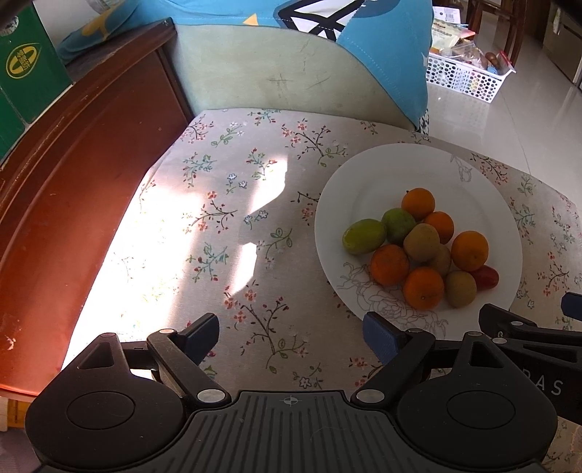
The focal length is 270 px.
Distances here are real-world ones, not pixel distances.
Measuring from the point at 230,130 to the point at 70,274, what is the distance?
26.2cm

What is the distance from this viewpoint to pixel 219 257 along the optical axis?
0.246 meters

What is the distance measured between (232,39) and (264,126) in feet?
0.395

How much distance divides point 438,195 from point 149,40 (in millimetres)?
361

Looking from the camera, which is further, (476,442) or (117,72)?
(117,72)

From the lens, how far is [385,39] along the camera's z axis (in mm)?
193

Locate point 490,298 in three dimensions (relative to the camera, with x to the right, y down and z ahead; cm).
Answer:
(17.1, 4.1, 18.6)

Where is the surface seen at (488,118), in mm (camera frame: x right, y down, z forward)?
(789, -532, 778)

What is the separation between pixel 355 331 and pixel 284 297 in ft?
0.210

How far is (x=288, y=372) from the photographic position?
19.5 centimetres

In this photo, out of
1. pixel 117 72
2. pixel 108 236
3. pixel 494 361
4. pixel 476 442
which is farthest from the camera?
pixel 108 236

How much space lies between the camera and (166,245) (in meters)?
0.260

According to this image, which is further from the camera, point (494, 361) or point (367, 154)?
point (367, 154)

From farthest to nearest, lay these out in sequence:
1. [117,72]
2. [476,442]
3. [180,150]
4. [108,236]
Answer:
[180,150]
[108,236]
[117,72]
[476,442]

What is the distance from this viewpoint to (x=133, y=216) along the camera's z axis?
11.05 inches

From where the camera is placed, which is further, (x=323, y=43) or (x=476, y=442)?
(x=323, y=43)

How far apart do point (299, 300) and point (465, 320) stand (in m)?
0.140

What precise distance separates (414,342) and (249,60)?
328mm

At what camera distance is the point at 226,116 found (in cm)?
32.7

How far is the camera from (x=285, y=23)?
0.206m

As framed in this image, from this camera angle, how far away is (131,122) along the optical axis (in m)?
0.254

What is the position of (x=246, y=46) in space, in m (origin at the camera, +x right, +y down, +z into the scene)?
(-0.053, -0.237, 0.245)

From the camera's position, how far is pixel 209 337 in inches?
4.89
